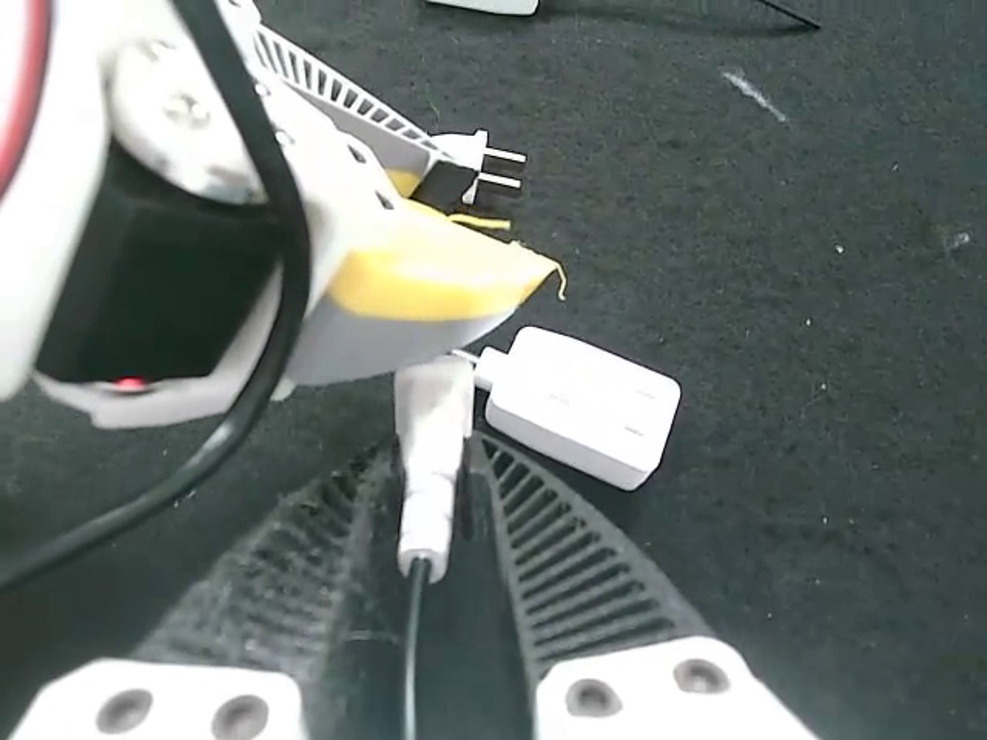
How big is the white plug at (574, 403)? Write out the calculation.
True size ≈ 5.7 cm
Edges: (476, 362), (666, 442)
Apparent size = √((666 - 476)² + (442 - 362)²) = 206 px
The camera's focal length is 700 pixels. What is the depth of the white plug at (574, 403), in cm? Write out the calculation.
Distance = focal length · true size / apparent size = 700 · 5.7 / 206 = 19.4 cm
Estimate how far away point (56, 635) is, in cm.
16.6
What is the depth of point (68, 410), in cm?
19.2
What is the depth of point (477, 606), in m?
0.18
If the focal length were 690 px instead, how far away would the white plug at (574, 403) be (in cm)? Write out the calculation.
Distance = focal length · true size / apparent size = 690 · 5.7 / 206 = 19.1 cm
